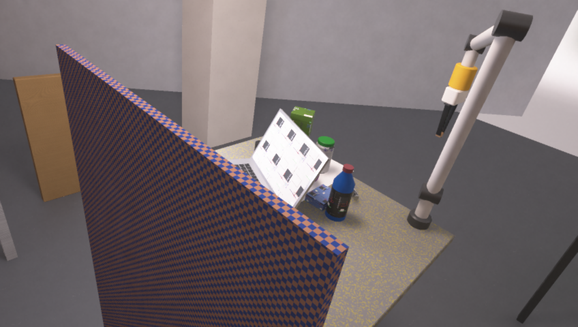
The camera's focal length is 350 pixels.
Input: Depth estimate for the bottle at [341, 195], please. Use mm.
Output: 992 mm
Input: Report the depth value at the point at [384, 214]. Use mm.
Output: 1106 mm
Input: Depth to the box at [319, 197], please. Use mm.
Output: 1087 mm
